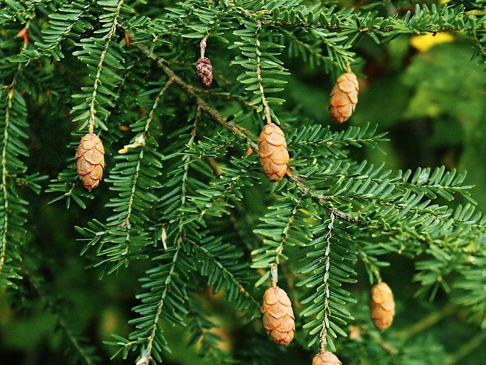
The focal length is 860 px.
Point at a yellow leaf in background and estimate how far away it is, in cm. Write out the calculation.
Location: (429, 40)
Edge pixels: (410, 44), (452, 36)
Size in pixels = √((452 − 410)² + (44 − 36)²) = 43 px
Physical size ≈ 2.2 cm
Depth = focal length × physical size / size in pixels = 860 × 2.2 / 43 = 44.0 cm
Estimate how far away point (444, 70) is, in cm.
42.8
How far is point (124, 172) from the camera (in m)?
0.28
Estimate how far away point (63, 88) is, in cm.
30.8
